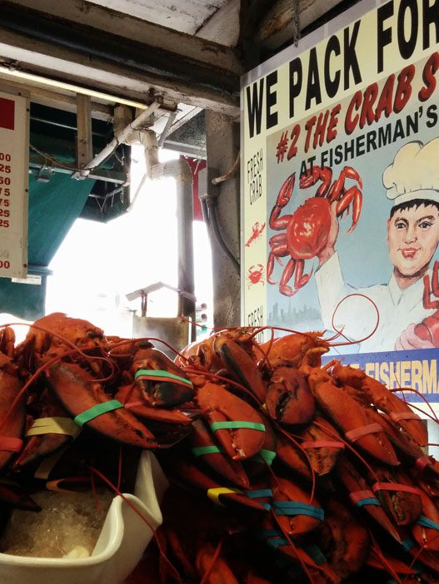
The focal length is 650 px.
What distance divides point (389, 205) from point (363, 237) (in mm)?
150

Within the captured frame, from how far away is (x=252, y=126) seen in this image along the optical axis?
2.88 m

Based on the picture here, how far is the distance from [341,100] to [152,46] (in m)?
0.87

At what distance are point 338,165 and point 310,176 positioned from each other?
159 millimetres

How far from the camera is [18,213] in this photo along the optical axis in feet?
9.18

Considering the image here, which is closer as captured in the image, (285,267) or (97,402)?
(97,402)

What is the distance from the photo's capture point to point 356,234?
2296mm

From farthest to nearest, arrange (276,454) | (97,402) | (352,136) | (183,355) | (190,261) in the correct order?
(190,261)
(352,136)
(183,355)
(276,454)
(97,402)

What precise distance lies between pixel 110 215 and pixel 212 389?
164 inches

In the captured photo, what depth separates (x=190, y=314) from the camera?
12.1ft

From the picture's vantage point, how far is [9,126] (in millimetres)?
2811

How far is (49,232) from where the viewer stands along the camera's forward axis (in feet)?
15.5

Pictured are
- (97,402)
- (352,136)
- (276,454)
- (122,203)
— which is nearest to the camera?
(97,402)

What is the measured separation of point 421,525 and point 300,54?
2076mm

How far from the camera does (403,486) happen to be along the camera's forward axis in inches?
40.3

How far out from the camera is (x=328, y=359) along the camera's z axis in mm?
2402

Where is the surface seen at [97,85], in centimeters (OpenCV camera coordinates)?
(-56, -95, 309)

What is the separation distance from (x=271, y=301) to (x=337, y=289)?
377 millimetres

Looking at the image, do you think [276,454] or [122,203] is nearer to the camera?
[276,454]

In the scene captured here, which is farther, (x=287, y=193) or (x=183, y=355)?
(x=287, y=193)

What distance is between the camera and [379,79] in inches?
88.6

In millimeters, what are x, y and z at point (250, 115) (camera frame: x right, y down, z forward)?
(137, -774, 2902)

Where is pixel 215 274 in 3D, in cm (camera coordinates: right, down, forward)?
(-2, -8, 322)
